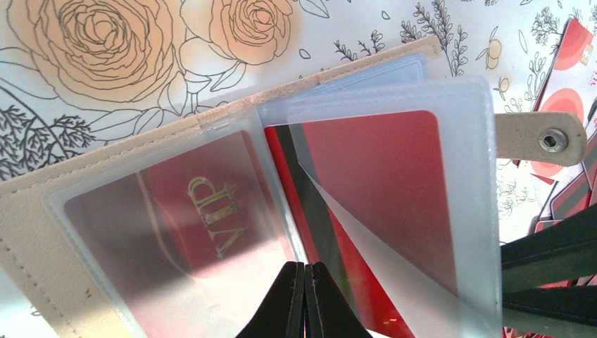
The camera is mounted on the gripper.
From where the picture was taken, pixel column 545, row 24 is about 15.7cm away.
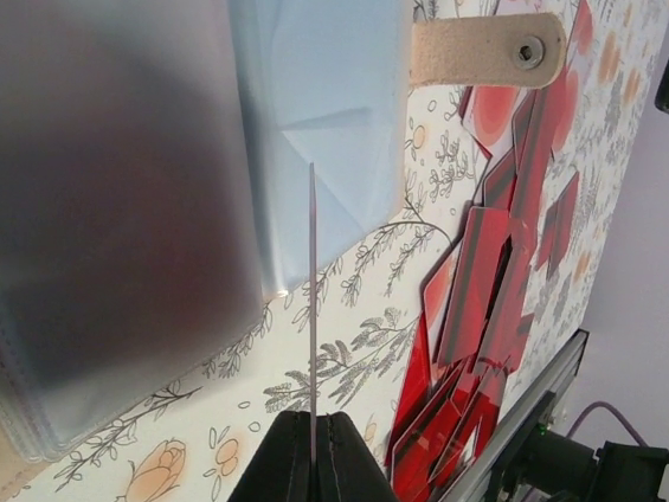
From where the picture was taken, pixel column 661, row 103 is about 12.8cm away.
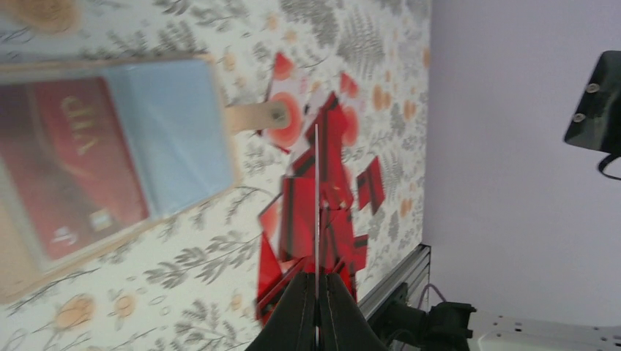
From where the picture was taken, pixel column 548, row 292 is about 70.2cm away.
